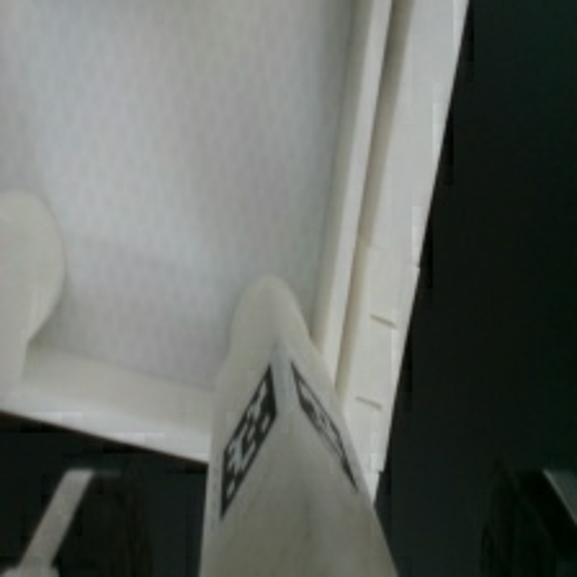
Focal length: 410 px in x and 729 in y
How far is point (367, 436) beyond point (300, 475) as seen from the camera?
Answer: 0.089 metres.
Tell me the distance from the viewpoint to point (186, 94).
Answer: 0.166 metres.
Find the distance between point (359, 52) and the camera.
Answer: 0.158 metres.
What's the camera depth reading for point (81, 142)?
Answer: 0.163 metres.
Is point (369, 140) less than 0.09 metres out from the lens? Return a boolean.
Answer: False
